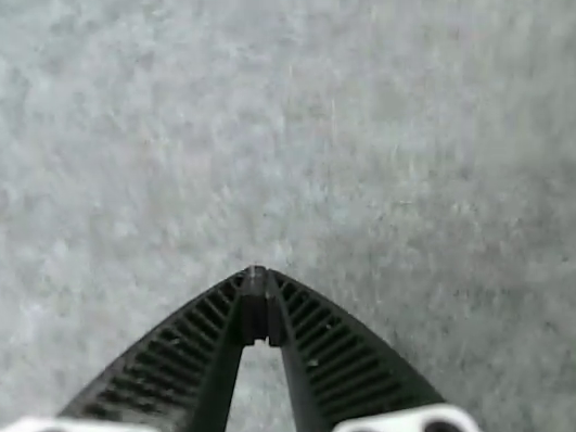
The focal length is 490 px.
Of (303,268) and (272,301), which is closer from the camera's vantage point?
(272,301)

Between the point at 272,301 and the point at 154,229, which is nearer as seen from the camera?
the point at 272,301

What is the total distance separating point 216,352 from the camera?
9.7 cm

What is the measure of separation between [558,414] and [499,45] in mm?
109

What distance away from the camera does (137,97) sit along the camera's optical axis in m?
0.17

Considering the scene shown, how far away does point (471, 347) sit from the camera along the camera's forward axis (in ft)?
0.46

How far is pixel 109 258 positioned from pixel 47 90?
6.9 cm

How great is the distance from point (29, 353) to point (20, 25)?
121 millimetres

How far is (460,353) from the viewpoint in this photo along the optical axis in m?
0.14

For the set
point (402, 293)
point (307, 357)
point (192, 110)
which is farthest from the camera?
point (192, 110)

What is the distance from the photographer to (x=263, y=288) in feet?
0.39

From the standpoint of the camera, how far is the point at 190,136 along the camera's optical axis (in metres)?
0.17

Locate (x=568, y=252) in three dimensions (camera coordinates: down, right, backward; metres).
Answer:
(0.010, 0.079, -0.142)

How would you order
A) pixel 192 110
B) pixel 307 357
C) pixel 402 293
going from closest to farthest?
1. pixel 307 357
2. pixel 402 293
3. pixel 192 110

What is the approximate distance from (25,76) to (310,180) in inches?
4.52

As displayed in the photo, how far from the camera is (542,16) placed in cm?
15.7

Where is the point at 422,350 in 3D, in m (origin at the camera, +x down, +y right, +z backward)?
(0.038, 0.038, -0.142)

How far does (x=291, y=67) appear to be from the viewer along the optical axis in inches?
6.53

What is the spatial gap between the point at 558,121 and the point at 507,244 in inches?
1.64

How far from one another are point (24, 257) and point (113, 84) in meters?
0.07

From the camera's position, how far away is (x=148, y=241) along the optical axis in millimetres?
161

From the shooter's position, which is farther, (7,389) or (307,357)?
(7,389)

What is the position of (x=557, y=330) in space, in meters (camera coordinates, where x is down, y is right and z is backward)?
(0.031, 0.074, -0.138)
